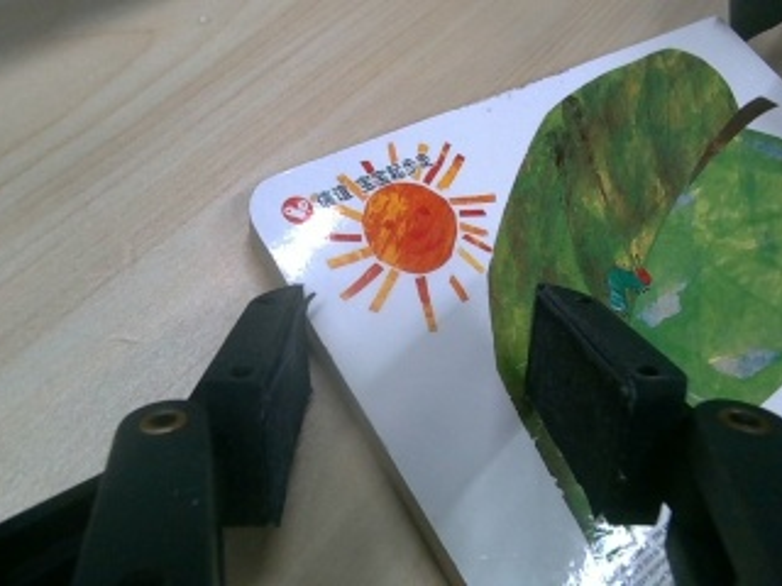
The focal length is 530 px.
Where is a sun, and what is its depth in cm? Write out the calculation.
Pixel: (419, 233)
Edge pixels: (364, 228), (490, 244)
Span in the image = √((490 - 364)² + (244 - 228)²) = 127 px
Physical span ≈ 2.7 cm
Distance = focal length × physical span / span in the image = 530 × 2.7 / 127 = 11.3 cm
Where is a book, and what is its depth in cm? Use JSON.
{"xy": [624, 184], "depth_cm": 13.2}
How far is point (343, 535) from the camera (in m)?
0.101
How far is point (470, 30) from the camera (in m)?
0.173
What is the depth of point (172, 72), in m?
0.136
